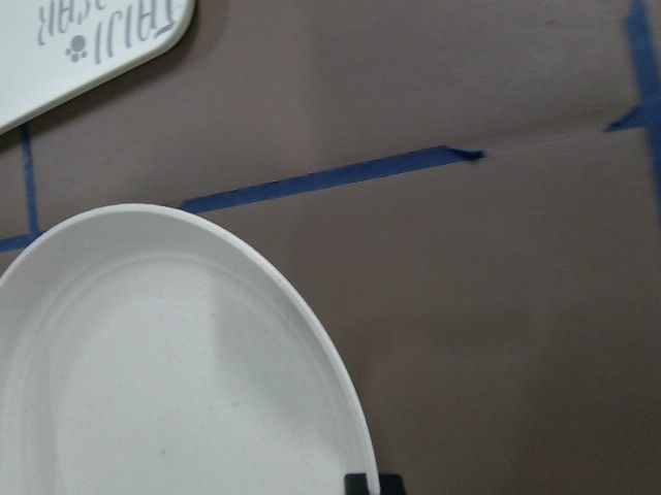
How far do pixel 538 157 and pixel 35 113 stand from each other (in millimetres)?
343

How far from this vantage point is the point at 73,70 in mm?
336

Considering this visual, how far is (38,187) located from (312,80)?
0.229m

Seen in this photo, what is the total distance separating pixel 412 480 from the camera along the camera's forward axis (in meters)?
0.245

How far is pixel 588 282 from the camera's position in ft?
0.725

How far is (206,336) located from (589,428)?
0.178m

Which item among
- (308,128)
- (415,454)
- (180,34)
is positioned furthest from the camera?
(180,34)

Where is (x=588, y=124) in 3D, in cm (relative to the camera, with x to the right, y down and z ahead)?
(11.9, -5.7, 22.1)

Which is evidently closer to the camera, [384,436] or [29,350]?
[29,350]

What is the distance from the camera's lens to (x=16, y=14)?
14.23 inches

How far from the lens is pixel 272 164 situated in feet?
0.927

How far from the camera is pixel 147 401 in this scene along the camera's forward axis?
0.206 m

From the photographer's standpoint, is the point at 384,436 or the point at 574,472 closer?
the point at 574,472

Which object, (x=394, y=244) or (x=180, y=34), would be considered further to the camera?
(x=180, y=34)

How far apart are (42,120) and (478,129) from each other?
0.313 m

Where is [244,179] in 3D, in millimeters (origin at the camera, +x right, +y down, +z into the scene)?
(-53, -40, 289)

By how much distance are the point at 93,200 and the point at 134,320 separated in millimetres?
159

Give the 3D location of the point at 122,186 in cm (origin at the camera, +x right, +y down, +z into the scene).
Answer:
(-14.2, -4.1, 32.4)

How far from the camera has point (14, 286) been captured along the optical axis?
0.693 ft

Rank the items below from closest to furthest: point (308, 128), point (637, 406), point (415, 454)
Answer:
point (637, 406) < point (415, 454) < point (308, 128)

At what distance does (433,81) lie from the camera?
0.816ft

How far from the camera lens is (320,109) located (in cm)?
27.2

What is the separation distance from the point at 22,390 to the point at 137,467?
71mm
